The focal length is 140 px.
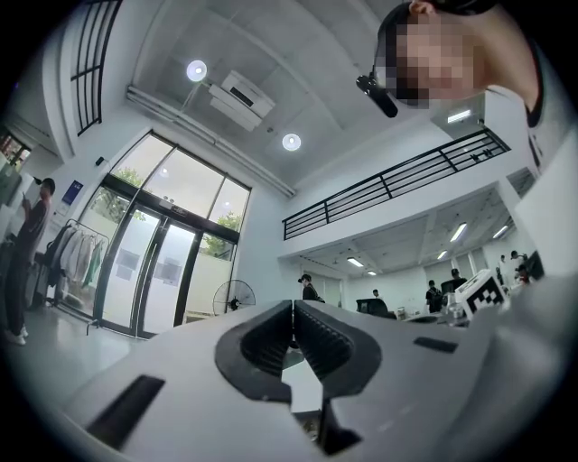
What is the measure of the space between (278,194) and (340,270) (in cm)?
468.1

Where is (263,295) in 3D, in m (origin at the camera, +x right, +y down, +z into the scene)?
(-0.720, 1.707, 3.342)

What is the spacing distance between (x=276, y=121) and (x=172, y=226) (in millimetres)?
4246

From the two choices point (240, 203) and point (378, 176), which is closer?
point (378, 176)

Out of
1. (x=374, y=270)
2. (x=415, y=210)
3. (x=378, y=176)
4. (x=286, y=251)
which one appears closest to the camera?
(x=415, y=210)

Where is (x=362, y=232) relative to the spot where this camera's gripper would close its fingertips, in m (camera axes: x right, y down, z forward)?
(1.511, -0.020, 2.569)

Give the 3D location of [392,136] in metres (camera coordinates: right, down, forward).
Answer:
(3.044, -2.827, 3.020)

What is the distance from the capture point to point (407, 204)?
2.20 meters

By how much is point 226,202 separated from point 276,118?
3.11 m

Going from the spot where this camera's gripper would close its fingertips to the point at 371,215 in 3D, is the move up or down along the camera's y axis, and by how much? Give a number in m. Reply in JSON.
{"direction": "up", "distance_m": 0.388}

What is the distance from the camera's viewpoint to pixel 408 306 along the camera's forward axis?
4860 millimetres

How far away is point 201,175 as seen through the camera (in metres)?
3.34

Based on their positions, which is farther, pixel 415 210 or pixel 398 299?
pixel 398 299

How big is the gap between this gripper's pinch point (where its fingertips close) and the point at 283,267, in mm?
4173

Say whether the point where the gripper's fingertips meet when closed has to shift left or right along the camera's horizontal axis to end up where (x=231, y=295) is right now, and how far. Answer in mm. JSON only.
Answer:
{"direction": "left", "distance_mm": 1043}

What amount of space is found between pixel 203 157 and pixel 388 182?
16.668ft

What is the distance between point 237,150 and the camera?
11.419ft

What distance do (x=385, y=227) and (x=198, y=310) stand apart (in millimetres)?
4296

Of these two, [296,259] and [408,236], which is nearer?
[408,236]

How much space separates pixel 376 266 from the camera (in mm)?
5481

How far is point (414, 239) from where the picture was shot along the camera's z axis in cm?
320.2

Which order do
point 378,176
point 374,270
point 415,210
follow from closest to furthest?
1. point 415,210
2. point 378,176
3. point 374,270

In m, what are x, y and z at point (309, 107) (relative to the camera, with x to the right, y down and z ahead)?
(0.572, -3.790, 3.317)

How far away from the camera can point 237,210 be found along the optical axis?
388.1cm

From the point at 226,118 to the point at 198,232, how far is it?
372.7cm

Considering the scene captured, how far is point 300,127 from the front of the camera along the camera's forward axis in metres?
3.87

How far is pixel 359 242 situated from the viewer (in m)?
3.51
